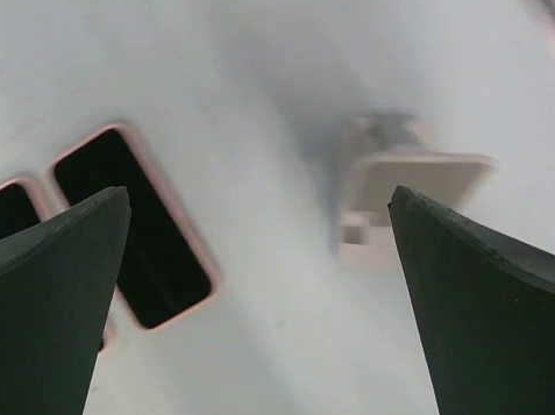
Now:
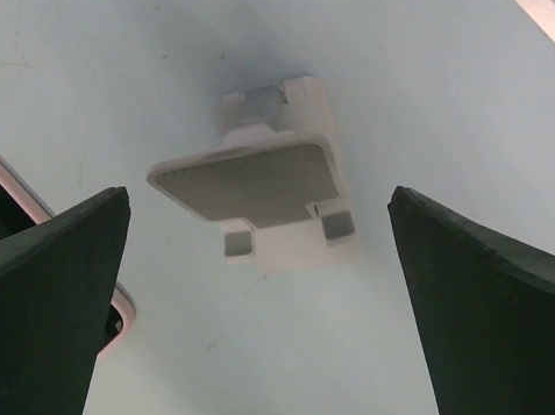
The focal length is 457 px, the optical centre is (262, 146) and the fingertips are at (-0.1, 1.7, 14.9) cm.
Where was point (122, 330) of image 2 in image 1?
[209, 295]
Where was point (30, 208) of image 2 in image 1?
[155, 176]
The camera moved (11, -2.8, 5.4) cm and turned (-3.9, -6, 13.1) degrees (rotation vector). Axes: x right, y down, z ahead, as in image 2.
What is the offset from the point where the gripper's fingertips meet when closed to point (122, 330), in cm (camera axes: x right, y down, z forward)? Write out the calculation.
Match in image 1: (209, 295)
Lens distortion: small
Without the rotation = (209, 295) rotated by (3.9, 6, -13.1) degrees = (288, 264)
Disparity in x = 288 - 122 = 166 px
Pixels from centre = 288 - 262 = 26 px
Depth = (focal length * move right - pixels from centre * move ahead) / disparity = (457 * 11 - 26 * 5.4) / 166 = (5027 - 140.4) / 166 = 4886.6 / 166 = 29.4 cm
Right of the camera = (x - centre x) * depth / focal length = (122 - 262) * 29.4 / 457 = -9.0 cm
Down from the camera = (y - centre y) * depth / focal length = (330 - 146) * 29.4 / 457 = 11.8 cm
From the fingertips = (right, down, depth) - fingertips = (-9.0, 11.8, 29.4) - (-0.1, 1.7, 14.9) = (-8.9, 10.1, 14.5) cm
Between the fingers? no
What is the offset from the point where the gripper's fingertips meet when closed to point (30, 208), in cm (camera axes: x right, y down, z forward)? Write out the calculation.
Match in image 1: (155, 176)
Lens distortion: small
Without the rotation = (155, 176) rotated by (3.9, 6, -13.1) degrees = (210, 162)
Disparity in x = 210 - 30 = 180 px
Pixels from centre = 210 - 262 = -52 px
Depth = (focal length * move right - pixels from centre * move ahead) / disparity = (457 * 11 - (-52) * 5.4) / 180 = (5027 - (-280.8)) / 180 = 5307.8 / 180 = 29.5 cm
Right of the camera ~ -15.1 cm
Down from the camera ~ 4.1 cm
From the fingertips = (right, down, depth) - fingertips = (-15.1, 4.1, 29.5) - (-0.1, 1.7, 14.9) = (-15.0, 2.4, 14.6) cm
Between the fingers? no
